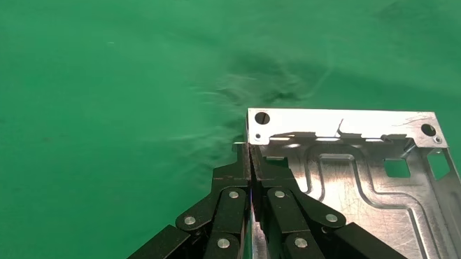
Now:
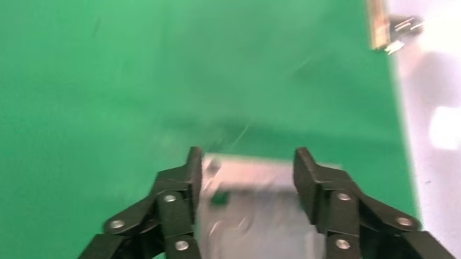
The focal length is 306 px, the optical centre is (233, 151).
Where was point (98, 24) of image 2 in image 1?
out of view
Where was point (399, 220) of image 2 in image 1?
on the gripper
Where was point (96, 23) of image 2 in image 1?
out of view
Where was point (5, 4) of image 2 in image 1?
out of view
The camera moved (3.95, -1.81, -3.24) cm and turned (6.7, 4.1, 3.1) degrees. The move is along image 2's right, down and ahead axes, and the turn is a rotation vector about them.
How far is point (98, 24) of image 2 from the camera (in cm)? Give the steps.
Same point in image 1: out of view, so can't triangulate
Depth by eye ≈ 23.8 cm
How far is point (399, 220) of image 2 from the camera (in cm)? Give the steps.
Same point in image 1: it moves with the camera, so can't triangulate
Depth by eye ≈ 10.2 cm
